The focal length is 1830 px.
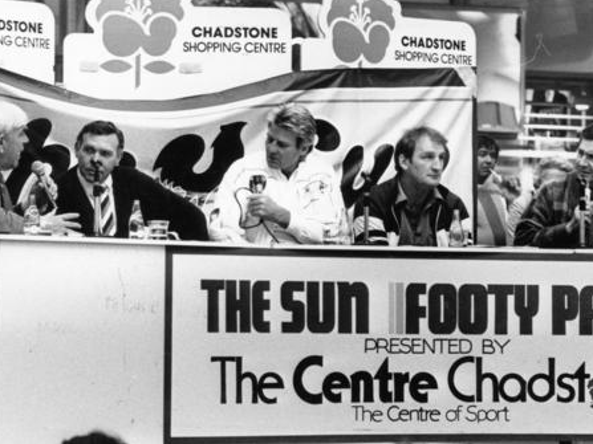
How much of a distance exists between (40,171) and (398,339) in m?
2.52

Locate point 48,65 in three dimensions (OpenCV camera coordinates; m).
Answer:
(-1.72, -1.09, 12.72)

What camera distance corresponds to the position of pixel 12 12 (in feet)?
41.8

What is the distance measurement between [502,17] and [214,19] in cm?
279

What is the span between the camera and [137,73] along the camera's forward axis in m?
12.8

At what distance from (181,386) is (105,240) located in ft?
2.72

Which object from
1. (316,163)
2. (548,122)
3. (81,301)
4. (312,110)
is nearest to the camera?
(81,301)

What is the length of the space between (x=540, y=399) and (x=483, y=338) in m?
0.45

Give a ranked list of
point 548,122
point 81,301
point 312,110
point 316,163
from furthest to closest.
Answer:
point 548,122 → point 312,110 → point 316,163 → point 81,301

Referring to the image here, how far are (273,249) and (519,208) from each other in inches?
143

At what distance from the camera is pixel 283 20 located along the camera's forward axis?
13.3 metres

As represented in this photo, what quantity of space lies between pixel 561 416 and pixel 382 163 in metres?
3.61

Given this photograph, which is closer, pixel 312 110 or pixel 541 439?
pixel 541 439

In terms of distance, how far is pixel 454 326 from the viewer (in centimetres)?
950

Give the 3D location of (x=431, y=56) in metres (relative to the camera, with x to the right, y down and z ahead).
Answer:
(1.00, -1.23, 13.53)

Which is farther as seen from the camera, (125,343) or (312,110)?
(312,110)

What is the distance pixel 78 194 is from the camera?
36.4 feet

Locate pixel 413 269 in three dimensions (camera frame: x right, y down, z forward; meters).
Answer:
(0.61, 0.25, 9.49)

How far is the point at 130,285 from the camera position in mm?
9018

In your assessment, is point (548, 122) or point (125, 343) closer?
point (125, 343)

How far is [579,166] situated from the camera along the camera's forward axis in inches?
415

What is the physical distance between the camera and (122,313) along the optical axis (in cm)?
901

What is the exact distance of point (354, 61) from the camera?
43.7ft
